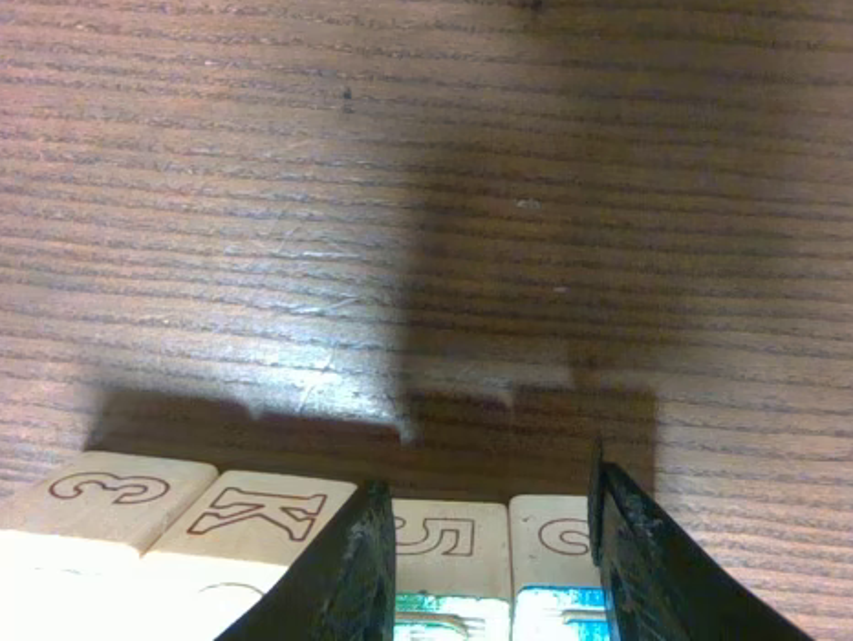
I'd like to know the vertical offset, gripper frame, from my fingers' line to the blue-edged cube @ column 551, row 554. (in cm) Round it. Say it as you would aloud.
Down by one centimetre.
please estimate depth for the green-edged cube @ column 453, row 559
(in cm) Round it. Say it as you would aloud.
Ten centimetres.
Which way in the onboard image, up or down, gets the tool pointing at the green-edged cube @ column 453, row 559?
Down.
